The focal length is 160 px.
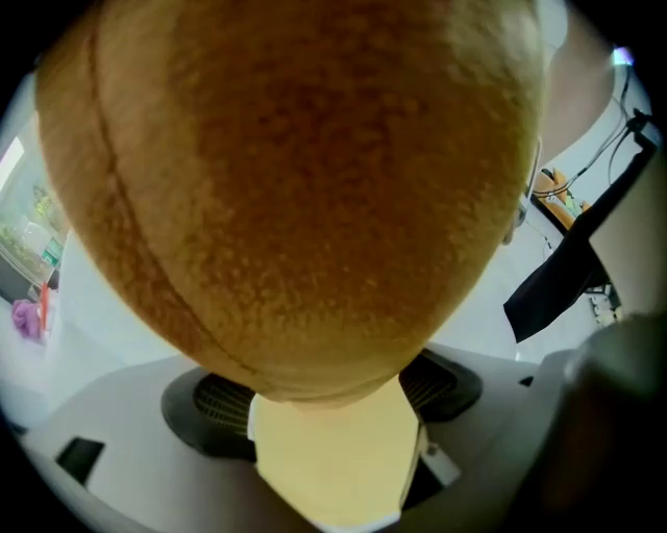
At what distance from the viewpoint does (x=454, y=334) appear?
237mm
